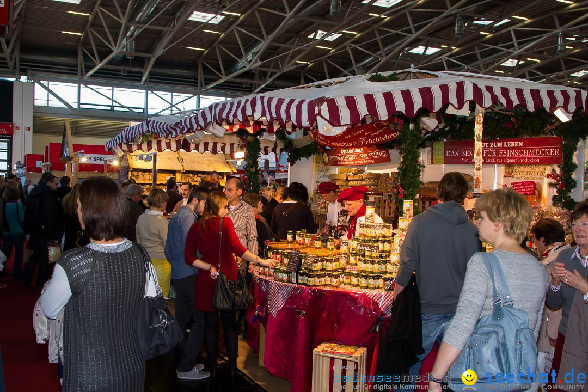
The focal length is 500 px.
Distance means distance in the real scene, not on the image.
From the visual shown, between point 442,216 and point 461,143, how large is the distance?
14.5 ft

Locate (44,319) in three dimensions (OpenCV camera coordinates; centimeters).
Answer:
(-114, 57, 228)

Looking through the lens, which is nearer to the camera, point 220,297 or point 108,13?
point 220,297

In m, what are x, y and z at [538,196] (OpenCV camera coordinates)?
(3.21, 0.01, 6.55)

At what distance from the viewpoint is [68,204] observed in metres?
6.58

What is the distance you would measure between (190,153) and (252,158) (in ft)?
22.2

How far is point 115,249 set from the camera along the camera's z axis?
2.11 m

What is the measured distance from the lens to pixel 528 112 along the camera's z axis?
6.38 metres

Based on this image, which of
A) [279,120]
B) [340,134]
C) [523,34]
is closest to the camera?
[279,120]

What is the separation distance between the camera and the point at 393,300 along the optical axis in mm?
3338

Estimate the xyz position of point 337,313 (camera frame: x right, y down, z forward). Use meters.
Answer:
(0.34, 0.91, 3.86)

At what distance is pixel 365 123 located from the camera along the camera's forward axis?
22.8 feet

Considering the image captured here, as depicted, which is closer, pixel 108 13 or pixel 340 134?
pixel 340 134

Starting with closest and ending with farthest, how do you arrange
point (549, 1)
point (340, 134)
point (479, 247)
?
point (479, 247) < point (340, 134) < point (549, 1)

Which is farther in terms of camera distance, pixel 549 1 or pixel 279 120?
pixel 549 1

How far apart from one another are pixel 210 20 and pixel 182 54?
4636 millimetres

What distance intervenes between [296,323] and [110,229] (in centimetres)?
235

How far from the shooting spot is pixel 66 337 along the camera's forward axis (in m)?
2.07

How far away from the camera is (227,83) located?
21.9m

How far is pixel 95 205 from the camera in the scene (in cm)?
207

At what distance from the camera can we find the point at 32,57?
60.5 feet

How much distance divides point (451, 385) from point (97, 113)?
21.0 meters

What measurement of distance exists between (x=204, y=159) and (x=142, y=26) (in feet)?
13.0
